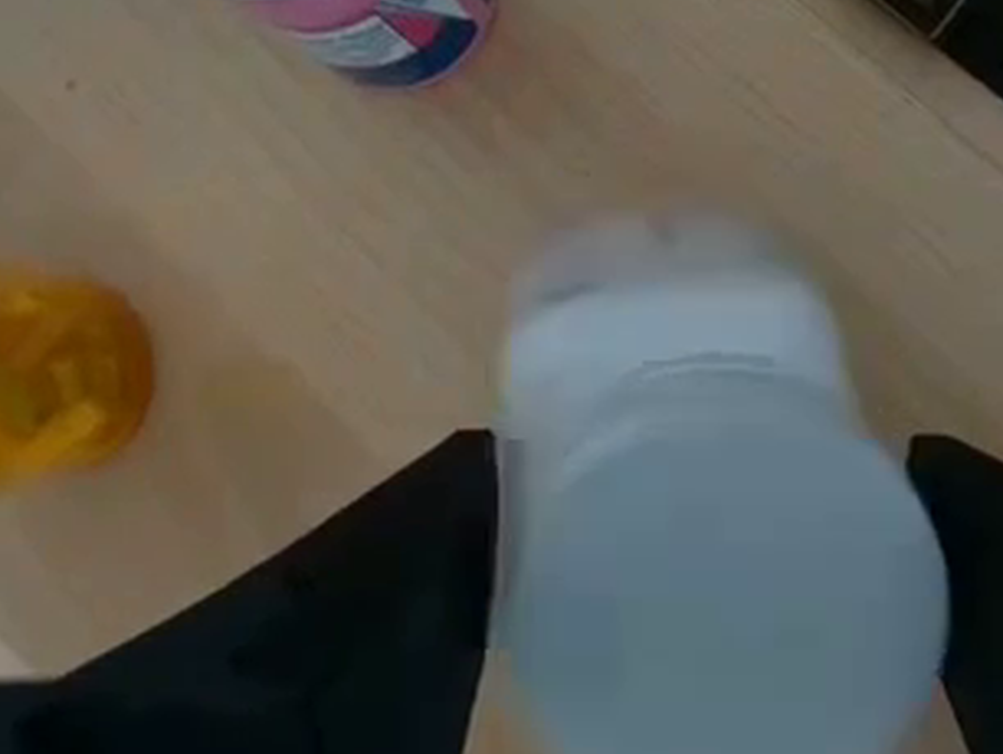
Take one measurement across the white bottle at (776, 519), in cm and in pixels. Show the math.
Real span ≈ 3.4 cm
Endpoints: (506, 519), (925, 519)
Span in the image = 925 - 506 = 419 px
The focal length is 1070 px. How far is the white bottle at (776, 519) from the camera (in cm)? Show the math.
Depth = focal length · real span / span in the image = 1070 · 3.4 / 419 = 8.7 cm
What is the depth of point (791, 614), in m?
0.084
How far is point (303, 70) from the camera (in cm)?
20.7
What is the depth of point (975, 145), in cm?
19.2
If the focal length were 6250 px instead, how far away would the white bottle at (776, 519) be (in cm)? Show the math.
Depth = focal length · real span / span in the image = 6250 · 3.4 / 419 = 50.7 cm
